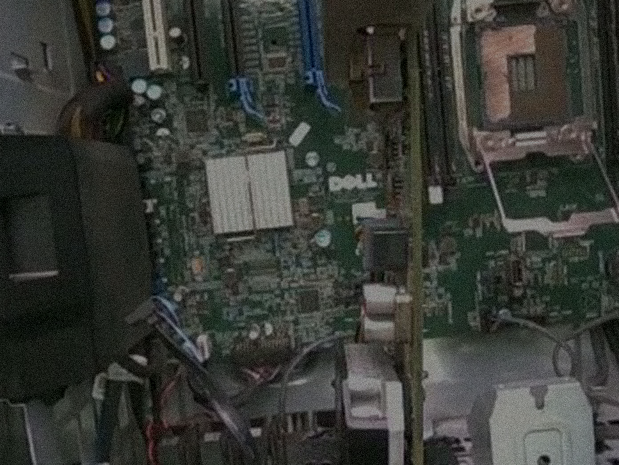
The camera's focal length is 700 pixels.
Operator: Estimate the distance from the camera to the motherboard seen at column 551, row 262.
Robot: About 394 mm.
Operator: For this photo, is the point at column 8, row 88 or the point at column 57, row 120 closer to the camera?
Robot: The point at column 8, row 88.
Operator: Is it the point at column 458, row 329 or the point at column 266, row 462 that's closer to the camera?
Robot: The point at column 266, row 462.
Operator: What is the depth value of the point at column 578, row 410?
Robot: About 317 mm.
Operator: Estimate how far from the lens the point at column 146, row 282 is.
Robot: About 363 mm.
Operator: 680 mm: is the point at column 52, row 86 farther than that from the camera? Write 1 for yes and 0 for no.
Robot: 0
